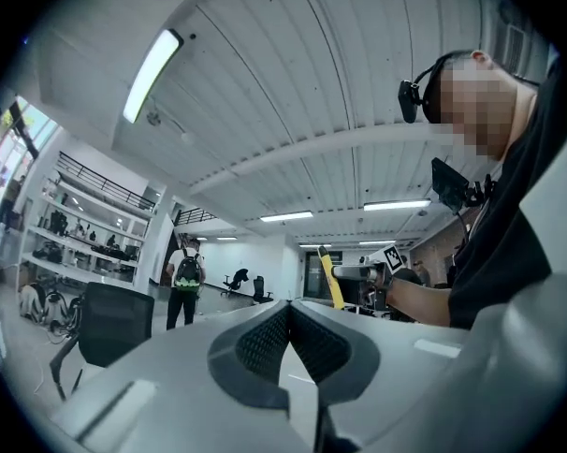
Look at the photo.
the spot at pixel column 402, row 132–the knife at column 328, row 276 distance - 6 feet.
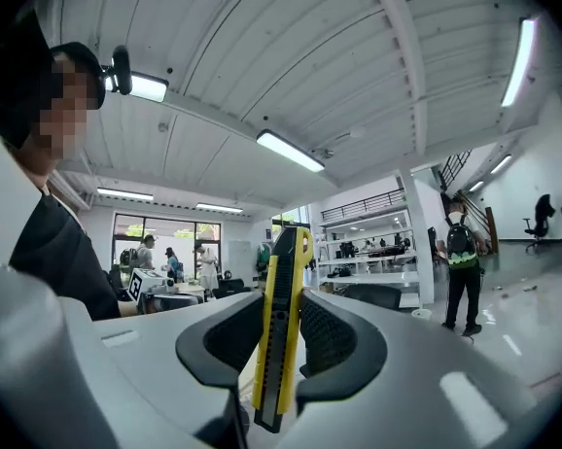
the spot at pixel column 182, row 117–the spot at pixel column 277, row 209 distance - 12 feet.
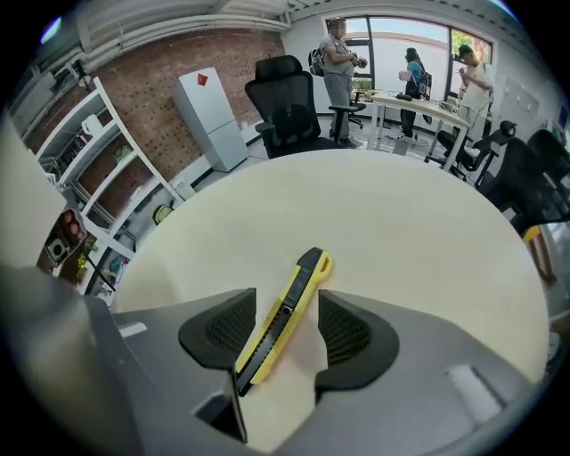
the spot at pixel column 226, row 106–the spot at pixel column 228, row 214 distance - 7 feet.
